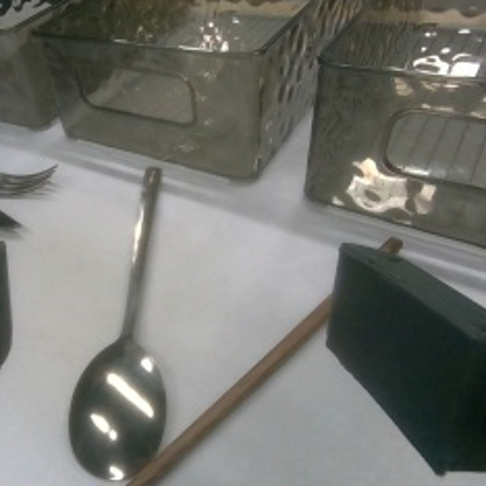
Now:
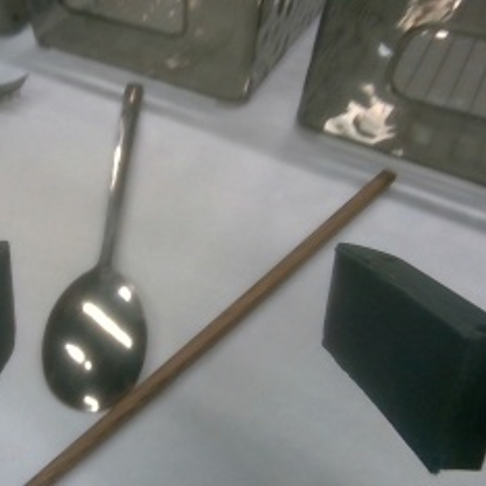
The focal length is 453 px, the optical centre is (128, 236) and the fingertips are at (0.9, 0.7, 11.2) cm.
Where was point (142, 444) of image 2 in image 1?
out of view
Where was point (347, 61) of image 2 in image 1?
[347, 139]
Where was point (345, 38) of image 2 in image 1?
[341, 120]
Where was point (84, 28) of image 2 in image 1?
[106, 120]
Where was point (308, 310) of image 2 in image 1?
[322, 378]
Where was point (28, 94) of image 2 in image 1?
[58, 181]
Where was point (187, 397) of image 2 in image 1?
[207, 466]
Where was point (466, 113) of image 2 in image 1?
[465, 184]
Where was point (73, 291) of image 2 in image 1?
[98, 363]
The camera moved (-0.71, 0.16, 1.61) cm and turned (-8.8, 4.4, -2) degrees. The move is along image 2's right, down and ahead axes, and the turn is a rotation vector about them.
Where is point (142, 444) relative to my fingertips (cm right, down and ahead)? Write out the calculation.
Same point in image 1: out of view, so can't triangulate
Depth ≈ 14.1 cm
Right of the camera = (x - centre x) × depth / focal length = (142 - 128) × 14.1 / 453 = 0.4 cm
Down from the camera = (y - centre y) × depth / focal length = (444 - 236) × 14.1 / 453 = 6.5 cm
From the fingertips = (right, down, depth) - fingertips = (0.4, 6.5, 14.1) - (0.9, 0.7, 11.2) = (-0.5, 5.8, 2.9) cm
If I closed now, would that point be between the fingertips? no
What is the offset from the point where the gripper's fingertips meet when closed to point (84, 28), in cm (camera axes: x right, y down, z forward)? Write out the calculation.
Same point in image 1: (106, 120)
Lens distortion: small, but the shift is too small to rely on once the turn is undone
Depth ≈ 26.2 cm
Right of the camera ≈ -2.6 cm
Down from the camera ≈ -12.2 cm
From the fingertips = (right, down, depth) - fingertips = (-2.6, -12.2, 26.2) - (0.9, 0.7, 11.2) = (-3.5, -12.9, 15.0) cm
If I closed now, would that point be between the fingertips? no
